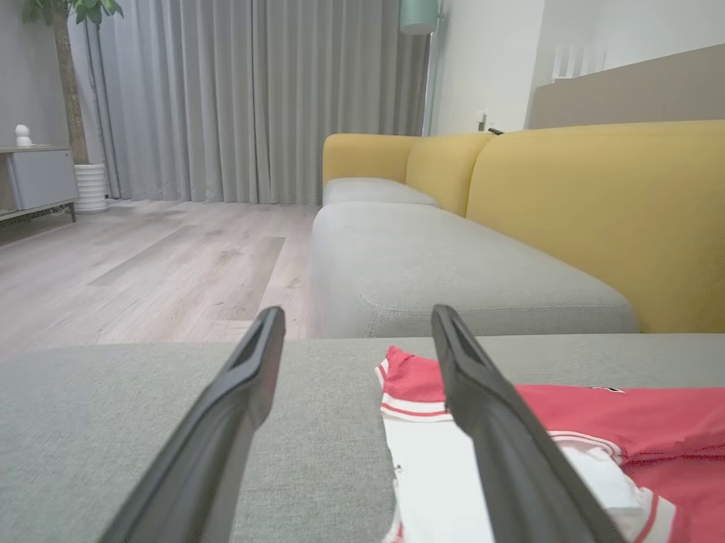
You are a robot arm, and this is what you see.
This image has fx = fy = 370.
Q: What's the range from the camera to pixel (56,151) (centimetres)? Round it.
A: 223 centimeters
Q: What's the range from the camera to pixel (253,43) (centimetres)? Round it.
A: 319 centimeters
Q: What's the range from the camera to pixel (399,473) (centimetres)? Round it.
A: 22 centimeters
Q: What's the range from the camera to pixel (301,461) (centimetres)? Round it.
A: 23 centimeters
